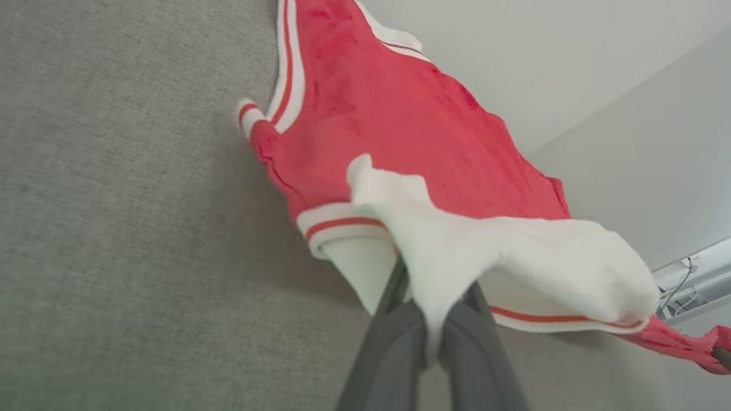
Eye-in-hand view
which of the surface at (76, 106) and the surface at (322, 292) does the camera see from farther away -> The surface at (322, 292).
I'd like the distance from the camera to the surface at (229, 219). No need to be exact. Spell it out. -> Nineteen centimetres.
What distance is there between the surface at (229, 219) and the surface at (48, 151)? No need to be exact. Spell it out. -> Six centimetres.
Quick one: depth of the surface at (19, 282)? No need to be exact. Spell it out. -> Fourteen centimetres.
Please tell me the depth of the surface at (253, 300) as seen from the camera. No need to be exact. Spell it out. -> Nineteen centimetres.
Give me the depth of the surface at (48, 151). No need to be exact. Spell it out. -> Sixteen centimetres.
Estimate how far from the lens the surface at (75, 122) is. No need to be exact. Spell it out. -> Seventeen centimetres.
